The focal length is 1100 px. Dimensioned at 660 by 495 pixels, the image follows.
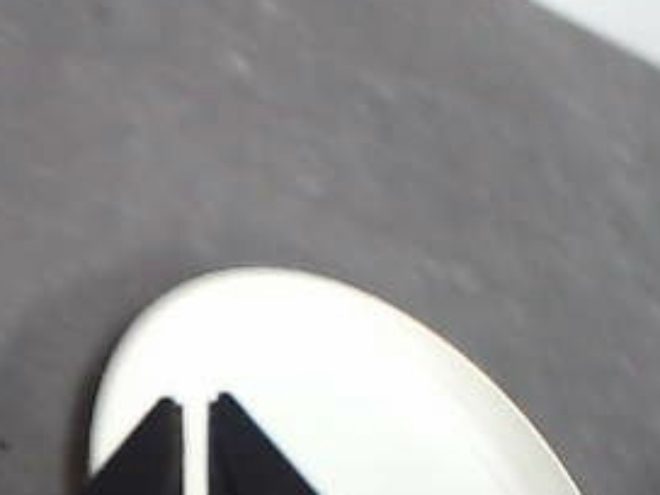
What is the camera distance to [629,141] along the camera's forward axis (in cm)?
74.9

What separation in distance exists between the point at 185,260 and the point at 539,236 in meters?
0.239

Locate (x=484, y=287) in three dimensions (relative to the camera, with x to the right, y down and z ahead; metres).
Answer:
(0.072, 0.018, 0.536)

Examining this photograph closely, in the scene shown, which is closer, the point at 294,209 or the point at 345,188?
the point at 294,209

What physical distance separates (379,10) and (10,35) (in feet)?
0.925

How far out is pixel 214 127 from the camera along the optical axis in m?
0.494

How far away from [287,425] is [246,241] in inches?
3.60

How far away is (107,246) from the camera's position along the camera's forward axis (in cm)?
40.5

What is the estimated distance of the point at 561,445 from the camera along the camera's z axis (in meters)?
0.489

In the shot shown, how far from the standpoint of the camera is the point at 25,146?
16.25 inches

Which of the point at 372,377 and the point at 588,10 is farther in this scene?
the point at 588,10

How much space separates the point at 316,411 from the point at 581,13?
0.530 metres

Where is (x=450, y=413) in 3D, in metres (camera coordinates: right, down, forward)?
(0.045, 0.063, 0.434)

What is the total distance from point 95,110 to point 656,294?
0.334 m

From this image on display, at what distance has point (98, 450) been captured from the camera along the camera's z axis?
31.3cm

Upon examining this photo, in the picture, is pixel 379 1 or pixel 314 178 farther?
pixel 379 1

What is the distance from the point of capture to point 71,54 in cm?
46.6

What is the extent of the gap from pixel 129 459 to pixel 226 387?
0.282 metres

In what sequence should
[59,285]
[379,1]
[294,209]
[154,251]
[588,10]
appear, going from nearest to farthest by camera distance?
[59,285] < [154,251] < [294,209] < [379,1] < [588,10]

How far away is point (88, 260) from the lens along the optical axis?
1.294 ft

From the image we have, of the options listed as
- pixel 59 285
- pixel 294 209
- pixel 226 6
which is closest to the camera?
pixel 59 285

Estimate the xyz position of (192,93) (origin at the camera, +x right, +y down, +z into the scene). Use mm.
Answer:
(-63, -71, 501)

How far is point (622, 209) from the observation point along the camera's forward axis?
674 millimetres
